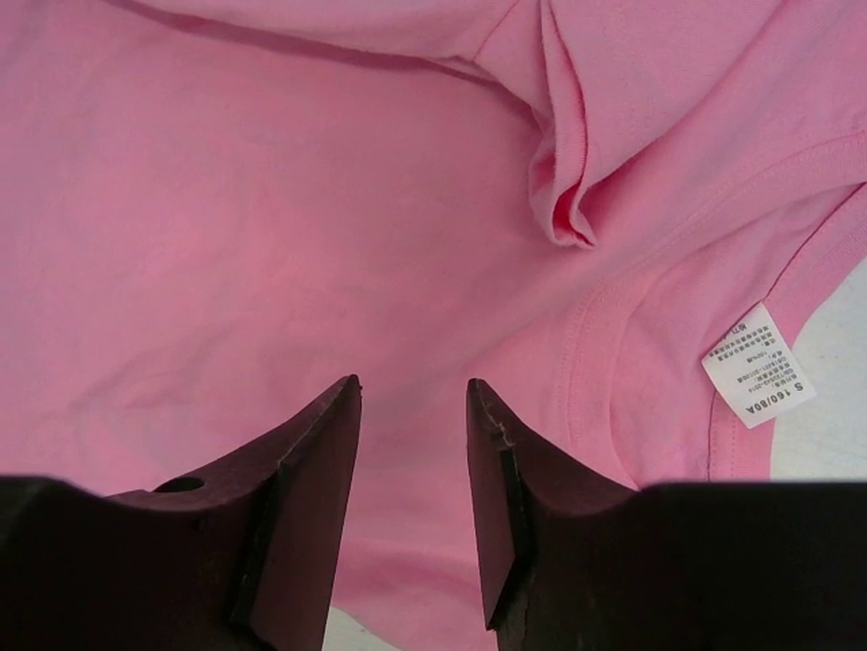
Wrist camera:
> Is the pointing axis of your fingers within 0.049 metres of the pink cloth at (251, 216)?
no
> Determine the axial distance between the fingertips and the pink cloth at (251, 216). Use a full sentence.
To be level with the pink cloth at (251, 216), the gripper must still advance 3.7 inches.
